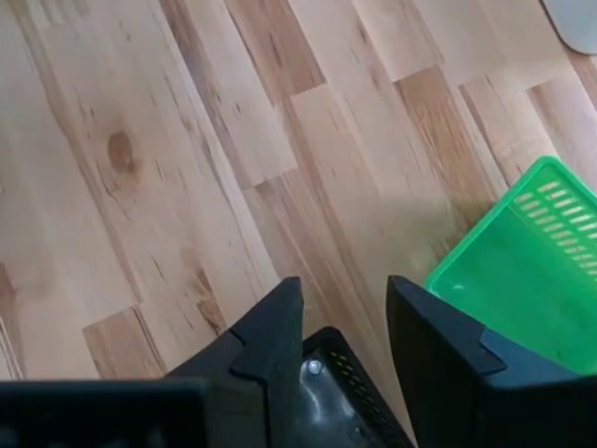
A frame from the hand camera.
The estimated depth of the surface at (56, 167) from the camera is 0.289 m.
As the crow flies, the surface at (92, 338) to the surface at (241, 360) is 0.255 m.
Seen from the camera, of the surface at (92, 338) and the surface at (241, 360) the further one is the surface at (92, 338).
The estimated depth of the surface at (237, 340) from the camera is 0.070 m.
The straight-line distance between the surface at (213, 326) and the surface at (237, 340) is 0.222 m.
The estimated distance from the surface at (37, 17) to the surface at (177, 264) is 0.208 m.
The depth of the surface at (37, 17) is 0.302 m.
